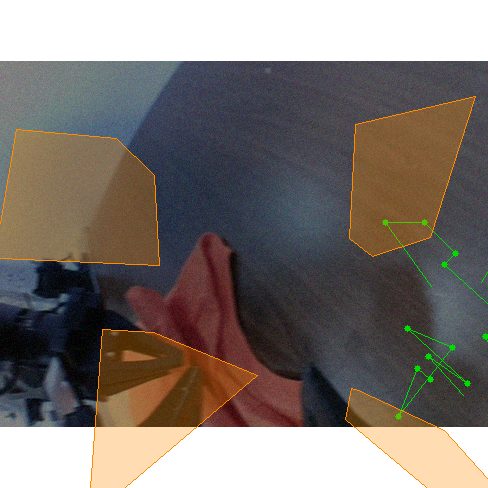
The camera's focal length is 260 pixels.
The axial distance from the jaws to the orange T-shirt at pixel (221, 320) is 138 millimeters.
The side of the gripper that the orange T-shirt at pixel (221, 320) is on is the left.
